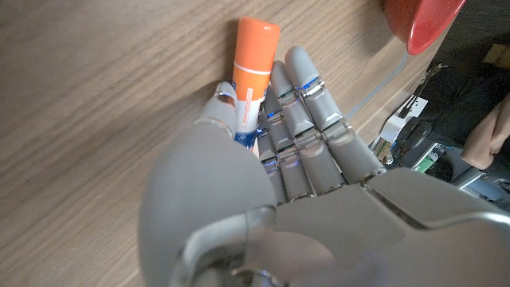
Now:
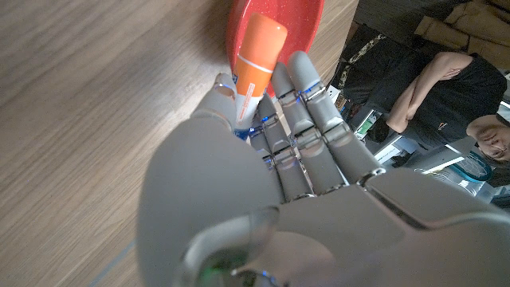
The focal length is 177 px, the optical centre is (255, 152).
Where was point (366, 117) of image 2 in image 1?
[425, 153]
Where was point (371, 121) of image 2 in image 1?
[432, 159]
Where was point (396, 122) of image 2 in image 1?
[475, 156]
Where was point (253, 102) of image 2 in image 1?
moved
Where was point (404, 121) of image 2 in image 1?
[488, 155]
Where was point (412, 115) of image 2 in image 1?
[498, 149]
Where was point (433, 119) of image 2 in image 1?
out of view
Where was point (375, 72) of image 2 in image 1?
[440, 101]
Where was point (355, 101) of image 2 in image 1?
[415, 133]
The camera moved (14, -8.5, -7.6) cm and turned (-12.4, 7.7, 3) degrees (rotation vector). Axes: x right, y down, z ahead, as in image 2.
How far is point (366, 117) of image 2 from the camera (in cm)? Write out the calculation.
Same point in image 1: (425, 153)
Lens distortion: small
Without the rotation = (425, 153) rotated by (12.4, -7.7, -3) degrees = (387, 108)
Parallax in x = 387 - 366 = 21 px
Pixels from centre = 387 - 255 = 132 px
Depth = (focal length * move right - pixels from centre * move ahead) / parallax = (177 * 14 - 132 * (-7.6)) / 21 = (2478 - (-1003.2)) / 21 = 3481.2 / 21 = 165.8 cm
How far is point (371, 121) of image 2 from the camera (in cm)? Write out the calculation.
Same point in image 1: (432, 159)
Lens distortion: small
Without the rotation = (432, 159) rotated by (12.4, -7.7, -3) degrees = (392, 114)
Parallax in x = 392 - 371 = 21 px
Pixels from centre = 392 - 255 = 137 px
Depth = (focal length * move right - pixels from centre * move ahead) / parallax = (177 * 14 - 137 * (-7.6)) / 21 = (2478 - (-1041.2)) / 21 = 3519.2 / 21 = 167.6 cm
